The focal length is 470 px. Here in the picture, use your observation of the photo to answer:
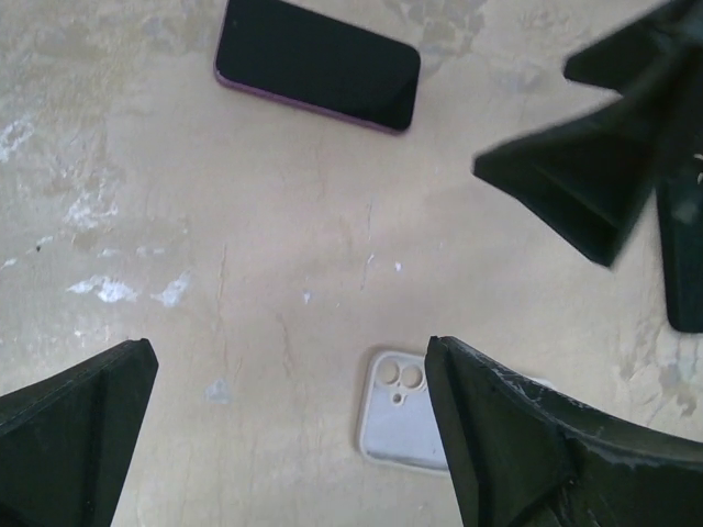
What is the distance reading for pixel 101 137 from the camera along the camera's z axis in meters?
0.29

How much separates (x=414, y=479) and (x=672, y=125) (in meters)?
0.27

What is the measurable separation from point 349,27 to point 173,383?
0.909 ft

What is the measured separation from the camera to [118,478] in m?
0.12

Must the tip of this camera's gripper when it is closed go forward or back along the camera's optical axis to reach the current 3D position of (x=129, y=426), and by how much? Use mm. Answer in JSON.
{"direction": "back", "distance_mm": 23}

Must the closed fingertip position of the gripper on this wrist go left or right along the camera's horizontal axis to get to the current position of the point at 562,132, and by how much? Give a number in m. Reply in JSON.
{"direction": "right", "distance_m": 0.100}

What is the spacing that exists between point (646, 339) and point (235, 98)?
0.38 m

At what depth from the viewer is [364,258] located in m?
0.34

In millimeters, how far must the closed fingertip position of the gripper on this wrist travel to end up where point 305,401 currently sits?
178

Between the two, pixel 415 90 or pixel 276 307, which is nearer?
pixel 276 307

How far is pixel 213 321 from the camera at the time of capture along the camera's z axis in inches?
11.76

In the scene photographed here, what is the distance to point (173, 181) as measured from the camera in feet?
0.98

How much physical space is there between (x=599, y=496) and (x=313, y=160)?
11.52 inches

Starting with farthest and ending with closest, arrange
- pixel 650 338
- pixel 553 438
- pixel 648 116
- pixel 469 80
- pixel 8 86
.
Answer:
pixel 650 338 > pixel 469 80 > pixel 8 86 > pixel 648 116 > pixel 553 438

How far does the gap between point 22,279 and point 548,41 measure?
17.19 inches

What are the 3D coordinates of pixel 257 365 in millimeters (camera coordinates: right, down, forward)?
(-62, 67, 305)

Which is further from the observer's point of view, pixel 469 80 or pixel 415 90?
pixel 469 80

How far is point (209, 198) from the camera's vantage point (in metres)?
0.31

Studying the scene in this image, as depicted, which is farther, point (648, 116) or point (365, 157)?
point (365, 157)

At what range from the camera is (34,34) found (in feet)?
0.92

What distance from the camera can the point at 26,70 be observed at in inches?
10.94

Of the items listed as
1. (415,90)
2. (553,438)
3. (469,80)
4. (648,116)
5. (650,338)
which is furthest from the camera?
(650,338)

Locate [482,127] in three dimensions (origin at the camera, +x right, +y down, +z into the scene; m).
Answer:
(0.102, -0.106, 0.380)

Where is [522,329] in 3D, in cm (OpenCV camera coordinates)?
(13.0, 5.1, 37.2)

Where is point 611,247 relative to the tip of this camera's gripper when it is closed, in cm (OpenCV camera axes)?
(12.4, -3.3, 5.2)

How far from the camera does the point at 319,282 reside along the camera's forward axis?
0.32 meters

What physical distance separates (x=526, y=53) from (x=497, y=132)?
7.8cm
